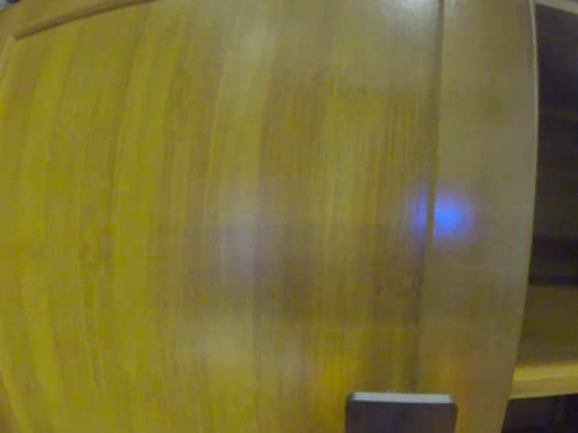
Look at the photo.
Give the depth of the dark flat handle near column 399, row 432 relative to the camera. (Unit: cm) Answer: Maybe 11.0cm.
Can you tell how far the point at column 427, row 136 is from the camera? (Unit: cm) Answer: Roughly 14.8cm from the viewpoint.
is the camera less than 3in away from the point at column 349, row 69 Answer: no
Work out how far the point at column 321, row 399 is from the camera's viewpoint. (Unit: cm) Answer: Looks like 15.7cm.
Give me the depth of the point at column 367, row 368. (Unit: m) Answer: Around 0.152m.
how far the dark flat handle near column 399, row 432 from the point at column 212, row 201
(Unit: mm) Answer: Looks like 118mm.
